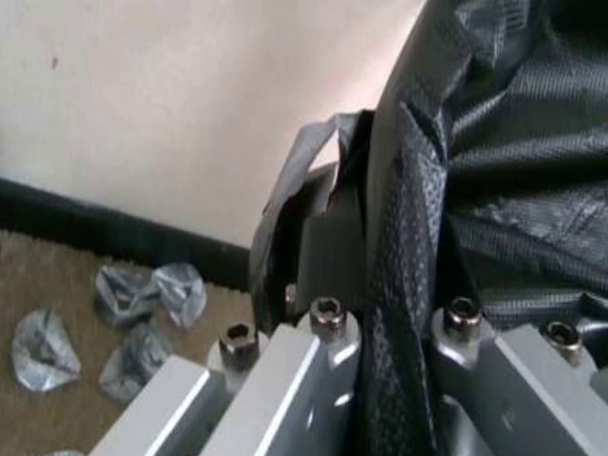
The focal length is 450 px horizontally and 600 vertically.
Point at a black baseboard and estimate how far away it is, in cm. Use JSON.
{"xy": [36, 212], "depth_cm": 41.4}
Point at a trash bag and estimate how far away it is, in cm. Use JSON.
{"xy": [42, 352], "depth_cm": 38.7}
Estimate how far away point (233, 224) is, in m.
0.468
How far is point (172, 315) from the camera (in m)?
0.468
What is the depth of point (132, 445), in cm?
7.2
